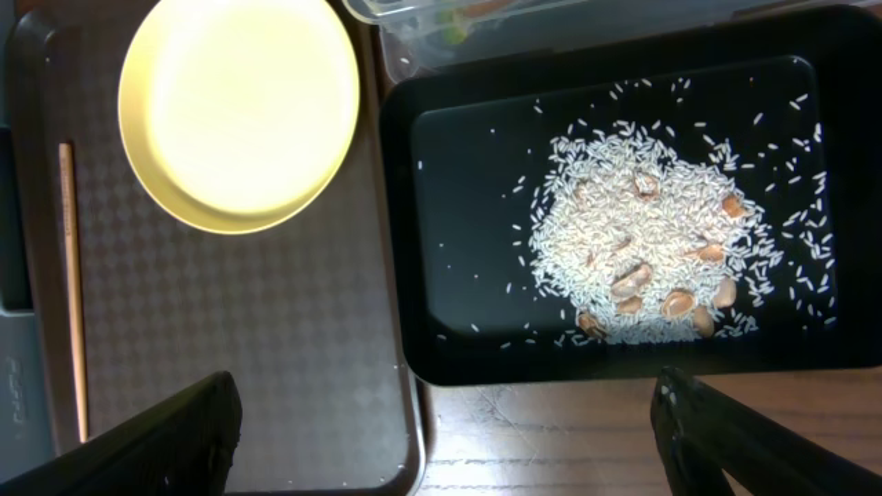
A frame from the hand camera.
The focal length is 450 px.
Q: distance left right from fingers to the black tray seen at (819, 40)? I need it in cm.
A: Right by 21.0 cm
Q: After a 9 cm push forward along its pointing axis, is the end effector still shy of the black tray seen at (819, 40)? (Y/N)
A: Y
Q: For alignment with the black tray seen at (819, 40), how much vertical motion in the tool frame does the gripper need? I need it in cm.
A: Up by 7.3 cm
